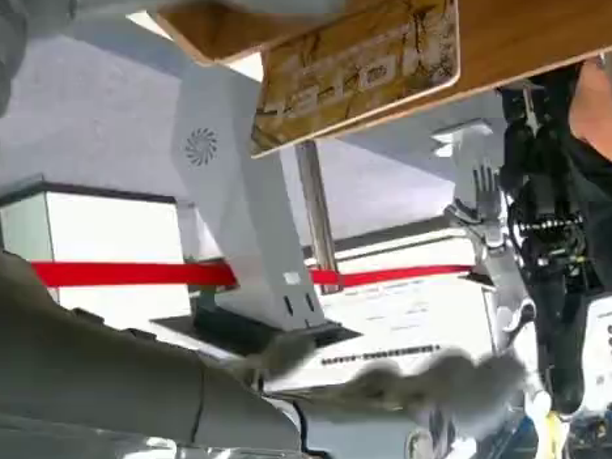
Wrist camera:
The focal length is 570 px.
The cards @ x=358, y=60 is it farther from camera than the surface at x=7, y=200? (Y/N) N.
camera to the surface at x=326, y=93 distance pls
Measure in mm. 137 mm.
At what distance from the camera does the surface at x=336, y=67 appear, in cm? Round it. 14 cm.
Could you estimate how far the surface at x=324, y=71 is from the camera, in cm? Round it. 14 cm.
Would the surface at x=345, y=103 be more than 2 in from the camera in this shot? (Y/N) Y.
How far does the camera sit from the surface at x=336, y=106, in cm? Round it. 13 cm.
